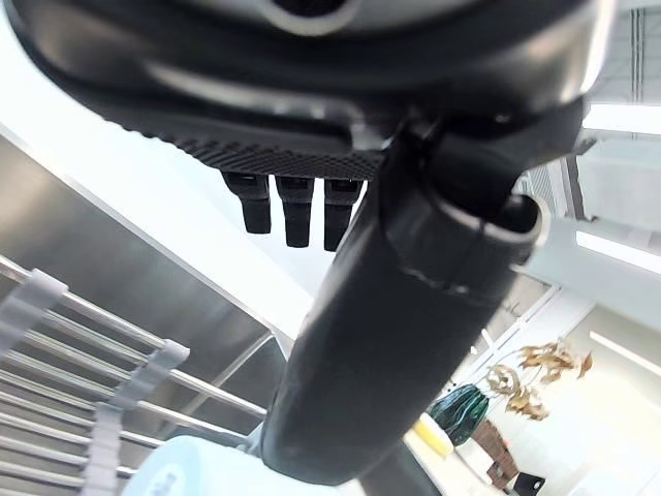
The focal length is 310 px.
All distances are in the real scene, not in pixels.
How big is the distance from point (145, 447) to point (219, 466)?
150 mm

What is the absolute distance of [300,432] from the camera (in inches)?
3.39

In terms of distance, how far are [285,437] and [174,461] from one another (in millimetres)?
75

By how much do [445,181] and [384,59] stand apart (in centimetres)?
2.3

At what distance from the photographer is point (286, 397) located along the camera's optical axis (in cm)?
8.7

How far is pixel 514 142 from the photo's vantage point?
0.054m

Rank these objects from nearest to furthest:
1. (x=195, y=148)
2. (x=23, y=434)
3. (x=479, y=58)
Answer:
(x=479, y=58)
(x=195, y=148)
(x=23, y=434)

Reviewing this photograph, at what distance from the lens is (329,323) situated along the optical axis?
72mm

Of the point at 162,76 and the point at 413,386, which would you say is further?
the point at 413,386

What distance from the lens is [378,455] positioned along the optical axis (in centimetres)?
8.8

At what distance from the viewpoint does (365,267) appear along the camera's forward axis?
6.5 centimetres

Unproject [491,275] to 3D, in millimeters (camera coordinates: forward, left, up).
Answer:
(61, -29, -3)

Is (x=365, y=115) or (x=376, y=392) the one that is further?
(x=376, y=392)

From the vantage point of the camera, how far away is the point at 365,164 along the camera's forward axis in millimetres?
76

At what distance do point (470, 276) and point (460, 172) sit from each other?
0.79 inches

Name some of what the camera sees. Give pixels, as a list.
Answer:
- cup (197, 473)

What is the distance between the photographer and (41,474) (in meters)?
0.156

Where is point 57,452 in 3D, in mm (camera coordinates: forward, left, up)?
(172, 159, -107)
